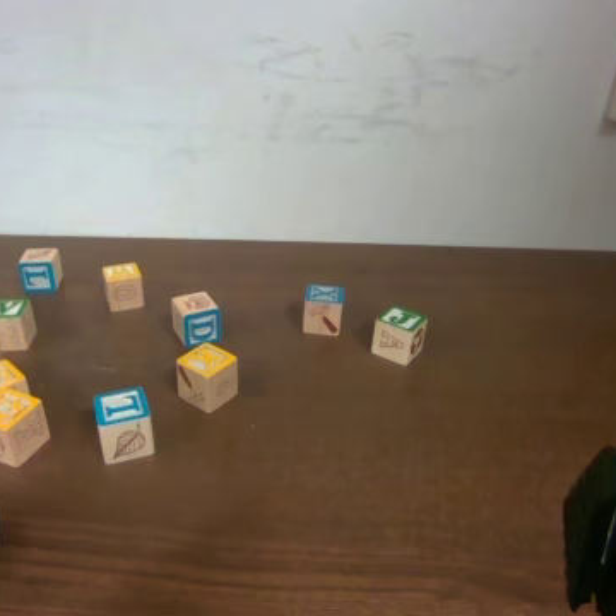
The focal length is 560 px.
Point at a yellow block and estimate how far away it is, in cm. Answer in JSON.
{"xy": [11, 404], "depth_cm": 33.4}
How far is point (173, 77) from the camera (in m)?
0.549
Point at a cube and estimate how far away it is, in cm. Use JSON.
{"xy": [206, 365], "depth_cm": 36.9}
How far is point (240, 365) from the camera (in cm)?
42.3
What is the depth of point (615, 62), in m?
0.526
